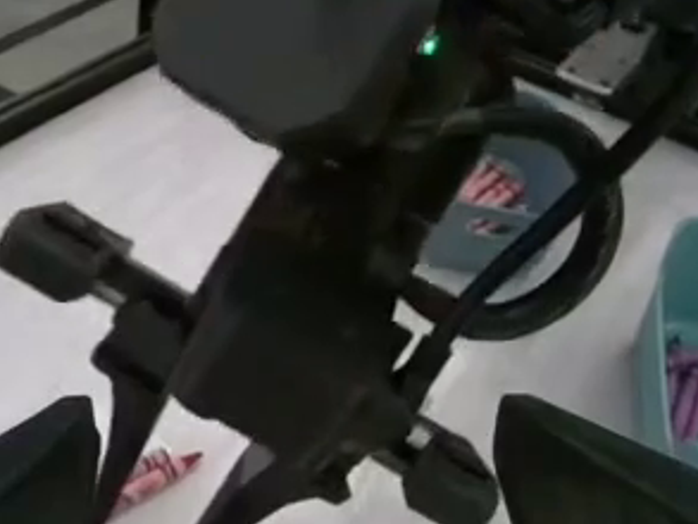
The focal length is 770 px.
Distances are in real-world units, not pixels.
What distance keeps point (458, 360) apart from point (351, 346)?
0.962ft

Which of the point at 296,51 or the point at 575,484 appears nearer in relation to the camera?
the point at 575,484

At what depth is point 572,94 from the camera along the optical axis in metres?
0.763

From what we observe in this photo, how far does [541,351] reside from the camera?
501 millimetres

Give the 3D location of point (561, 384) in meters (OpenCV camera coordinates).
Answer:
(0.124, 0.074, 0.482)

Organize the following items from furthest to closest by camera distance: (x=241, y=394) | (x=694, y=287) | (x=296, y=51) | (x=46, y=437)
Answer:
(x=694, y=287) > (x=241, y=394) > (x=296, y=51) > (x=46, y=437)

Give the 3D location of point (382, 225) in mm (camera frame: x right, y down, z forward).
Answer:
(7, -9, 191)

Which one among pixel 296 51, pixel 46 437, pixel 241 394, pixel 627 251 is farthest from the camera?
pixel 627 251

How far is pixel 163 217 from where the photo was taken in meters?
0.522

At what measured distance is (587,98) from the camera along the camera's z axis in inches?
29.74

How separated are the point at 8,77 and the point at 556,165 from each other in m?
1.810

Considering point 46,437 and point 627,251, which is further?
point 627,251

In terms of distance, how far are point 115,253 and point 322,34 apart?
0.335ft

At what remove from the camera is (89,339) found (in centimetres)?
42.8

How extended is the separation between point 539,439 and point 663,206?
597 mm

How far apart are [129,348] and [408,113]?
0.345 feet

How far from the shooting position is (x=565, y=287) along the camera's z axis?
22.0cm

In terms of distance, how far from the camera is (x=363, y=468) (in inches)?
15.98

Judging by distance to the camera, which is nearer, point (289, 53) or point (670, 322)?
point (289, 53)

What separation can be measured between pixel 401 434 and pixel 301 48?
0.380ft

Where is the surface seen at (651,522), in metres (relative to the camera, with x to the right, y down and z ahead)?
(0.028, 0.025, 0.077)

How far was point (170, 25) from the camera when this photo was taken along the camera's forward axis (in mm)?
156

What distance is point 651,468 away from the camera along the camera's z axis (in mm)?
86
